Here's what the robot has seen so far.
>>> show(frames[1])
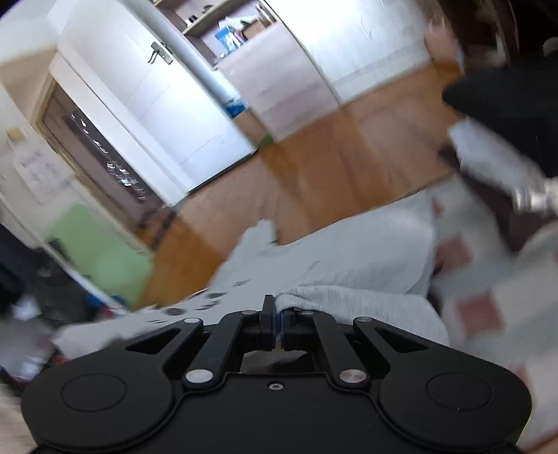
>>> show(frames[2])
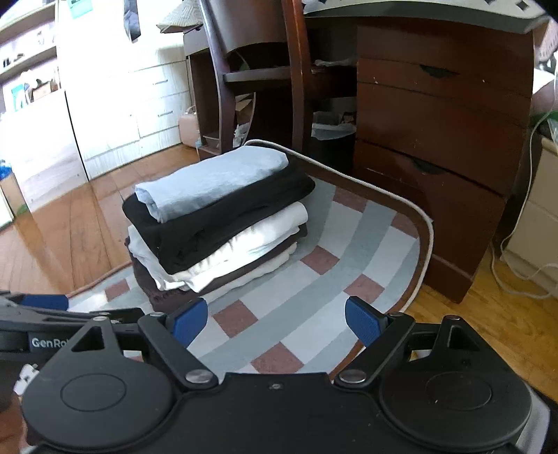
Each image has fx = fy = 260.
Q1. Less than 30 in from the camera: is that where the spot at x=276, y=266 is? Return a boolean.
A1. true

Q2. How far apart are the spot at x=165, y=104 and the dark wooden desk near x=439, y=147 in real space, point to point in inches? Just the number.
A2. 58.9

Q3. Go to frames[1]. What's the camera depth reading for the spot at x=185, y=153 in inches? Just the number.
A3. 66.1

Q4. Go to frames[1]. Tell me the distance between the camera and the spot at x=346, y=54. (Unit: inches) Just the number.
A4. 42.1

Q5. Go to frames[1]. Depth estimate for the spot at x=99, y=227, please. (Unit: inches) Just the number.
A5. 44.3

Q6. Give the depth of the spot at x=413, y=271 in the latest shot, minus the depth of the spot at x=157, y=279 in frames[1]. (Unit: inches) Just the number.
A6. -25.7

